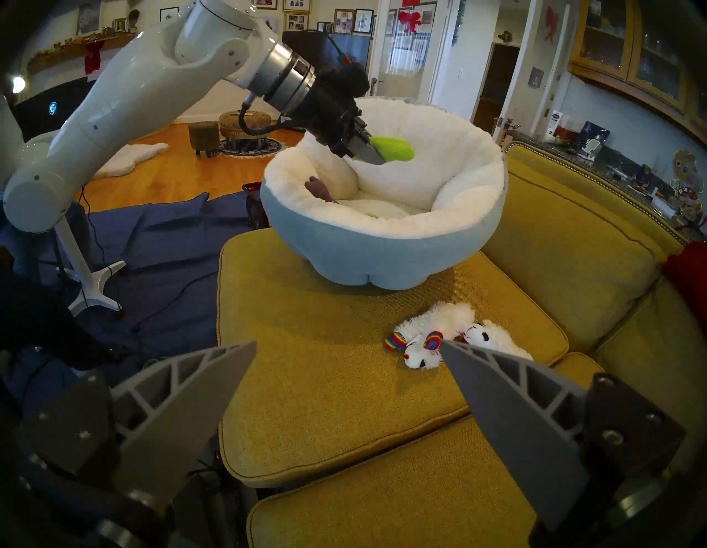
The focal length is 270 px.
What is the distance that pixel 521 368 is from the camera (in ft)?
0.24

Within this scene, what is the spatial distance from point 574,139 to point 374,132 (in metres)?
1.88

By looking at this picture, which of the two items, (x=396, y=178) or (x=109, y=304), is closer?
(x=396, y=178)

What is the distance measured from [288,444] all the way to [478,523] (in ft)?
0.87

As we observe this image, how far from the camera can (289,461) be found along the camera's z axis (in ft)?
1.10

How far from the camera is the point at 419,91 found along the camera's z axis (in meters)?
2.95

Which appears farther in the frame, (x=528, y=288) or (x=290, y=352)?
(x=528, y=288)

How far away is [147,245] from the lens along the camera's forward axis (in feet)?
5.17

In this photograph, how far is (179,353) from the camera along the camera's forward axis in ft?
3.54

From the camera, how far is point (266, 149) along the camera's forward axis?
324.6 centimetres

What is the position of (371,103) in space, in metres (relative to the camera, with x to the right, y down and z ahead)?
(0.050, -0.364, 0.553)

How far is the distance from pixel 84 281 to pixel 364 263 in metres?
1.48

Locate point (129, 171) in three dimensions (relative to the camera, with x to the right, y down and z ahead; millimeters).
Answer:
(-2259, -1030, 2434)

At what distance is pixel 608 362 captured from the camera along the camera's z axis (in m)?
0.48

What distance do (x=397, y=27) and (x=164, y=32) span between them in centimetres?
381.6

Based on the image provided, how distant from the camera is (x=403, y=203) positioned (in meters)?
0.65

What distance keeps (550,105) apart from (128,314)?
3.00 metres

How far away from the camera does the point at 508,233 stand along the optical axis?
0.69m

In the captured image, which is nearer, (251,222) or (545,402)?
(545,402)

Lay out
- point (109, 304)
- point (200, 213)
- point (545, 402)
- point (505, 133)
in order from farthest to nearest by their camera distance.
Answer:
point (200, 213)
point (505, 133)
point (109, 304)
point (545, 402)

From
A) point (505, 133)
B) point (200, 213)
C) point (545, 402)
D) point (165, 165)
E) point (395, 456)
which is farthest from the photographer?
point (165, 165)

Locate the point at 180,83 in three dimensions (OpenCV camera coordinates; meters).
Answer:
(-0.184, -0.206, 0.253)

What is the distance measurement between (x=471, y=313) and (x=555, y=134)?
1.81 metres
